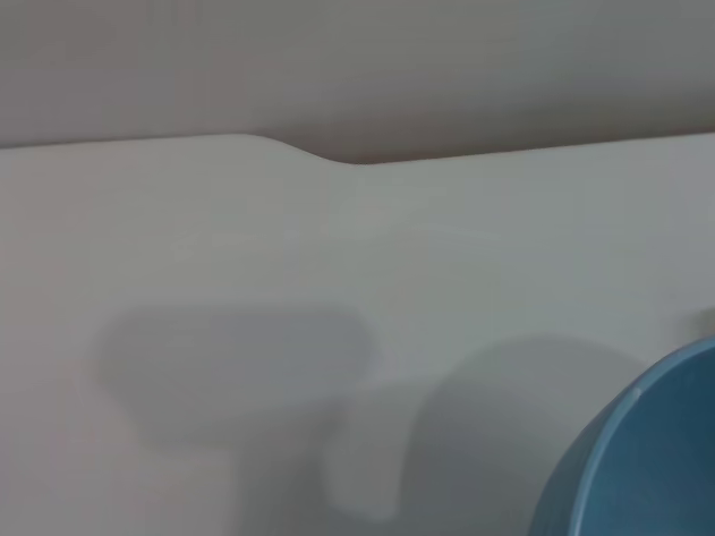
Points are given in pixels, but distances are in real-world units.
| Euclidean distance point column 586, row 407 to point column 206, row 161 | 7.6 inches. |
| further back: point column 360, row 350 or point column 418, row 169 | Point column 418, row 169. |
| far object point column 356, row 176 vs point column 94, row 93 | Point column 356, row 176. |
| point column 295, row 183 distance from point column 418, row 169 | 2.4 inches. |
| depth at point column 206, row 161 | 12.2 inches. |
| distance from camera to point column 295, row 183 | 12.3 inches. |
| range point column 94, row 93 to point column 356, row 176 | 4.6 inches. |
